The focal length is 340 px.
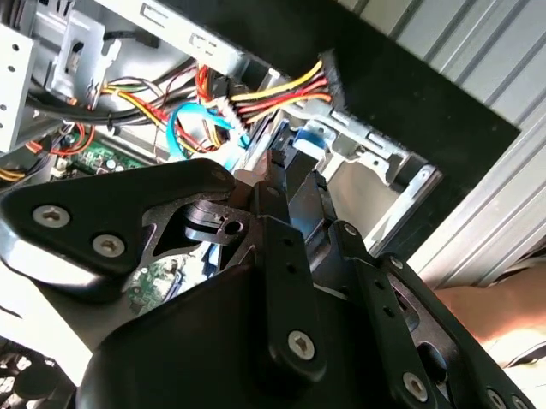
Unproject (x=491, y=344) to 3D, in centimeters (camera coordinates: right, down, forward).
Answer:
(26.2, 16.8, 40.3)

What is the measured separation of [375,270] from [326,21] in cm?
10.1

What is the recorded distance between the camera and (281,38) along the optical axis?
5.49 inches

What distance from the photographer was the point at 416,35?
300 millimetres

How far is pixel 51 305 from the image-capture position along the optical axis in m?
0.064

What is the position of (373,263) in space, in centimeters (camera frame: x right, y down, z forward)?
(3.4, 2.0, 11.7)

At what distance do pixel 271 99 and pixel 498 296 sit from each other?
16.51 inches

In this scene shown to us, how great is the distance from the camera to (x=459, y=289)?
42.1cm

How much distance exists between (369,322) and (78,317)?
0.063m

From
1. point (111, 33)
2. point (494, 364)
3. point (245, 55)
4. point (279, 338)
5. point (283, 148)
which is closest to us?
point (279, 338)

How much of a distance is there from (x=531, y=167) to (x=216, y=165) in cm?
38.9

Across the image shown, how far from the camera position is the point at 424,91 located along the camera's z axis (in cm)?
15.1

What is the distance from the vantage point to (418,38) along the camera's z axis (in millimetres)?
301

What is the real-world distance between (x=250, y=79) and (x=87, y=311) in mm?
119

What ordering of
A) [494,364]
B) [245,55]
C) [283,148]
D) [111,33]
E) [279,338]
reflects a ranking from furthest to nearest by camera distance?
[111,33] → [283,148] → [245,55] → [494,364] → [279,338]

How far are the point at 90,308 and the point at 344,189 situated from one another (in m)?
0.264

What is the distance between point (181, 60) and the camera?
299 millimetres

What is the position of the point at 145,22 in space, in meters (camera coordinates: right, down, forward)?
(-0.054, -0.076, 0.140)

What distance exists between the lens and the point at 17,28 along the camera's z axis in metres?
0.155

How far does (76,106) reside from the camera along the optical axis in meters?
0.254

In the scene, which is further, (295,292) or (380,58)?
(380,58)

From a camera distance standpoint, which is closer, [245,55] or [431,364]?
[431,364]
